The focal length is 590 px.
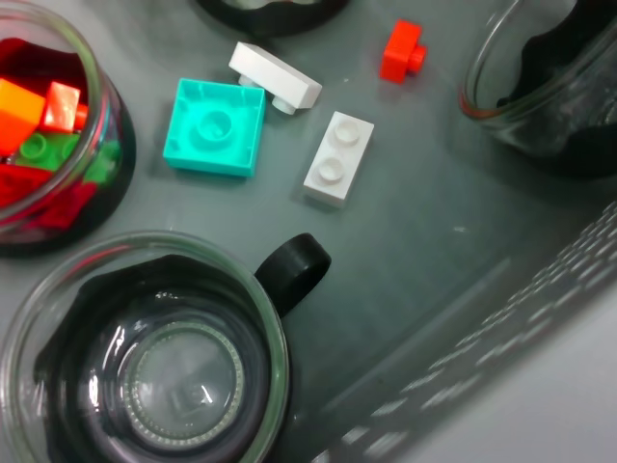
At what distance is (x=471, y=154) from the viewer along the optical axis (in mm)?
216

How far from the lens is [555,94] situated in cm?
16.4

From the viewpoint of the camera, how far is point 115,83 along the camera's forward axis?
0.753 ft

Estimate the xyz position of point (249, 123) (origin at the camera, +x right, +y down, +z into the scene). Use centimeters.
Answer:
(-1.9, -4.0, 21.3)

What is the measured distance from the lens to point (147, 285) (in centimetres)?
18.3

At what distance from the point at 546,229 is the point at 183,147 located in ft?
0.429

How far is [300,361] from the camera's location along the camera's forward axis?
0.197 metres

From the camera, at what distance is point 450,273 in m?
0.203

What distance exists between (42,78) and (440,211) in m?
0.149

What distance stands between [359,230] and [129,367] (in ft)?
0.294

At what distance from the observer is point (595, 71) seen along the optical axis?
15.8cm

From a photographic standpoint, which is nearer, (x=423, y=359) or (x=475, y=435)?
(x=475, y=435)

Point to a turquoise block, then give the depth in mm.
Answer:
(214, 128), 214 mm

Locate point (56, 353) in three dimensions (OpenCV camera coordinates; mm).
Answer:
(-68, 33, 164)

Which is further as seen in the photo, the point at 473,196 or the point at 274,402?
the point at 473,196

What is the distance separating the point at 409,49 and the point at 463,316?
0.097 meters

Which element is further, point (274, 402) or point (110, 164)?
point (110, 164)

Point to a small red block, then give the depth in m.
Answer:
(400, 50), 0.214 m

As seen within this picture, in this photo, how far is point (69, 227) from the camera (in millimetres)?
195
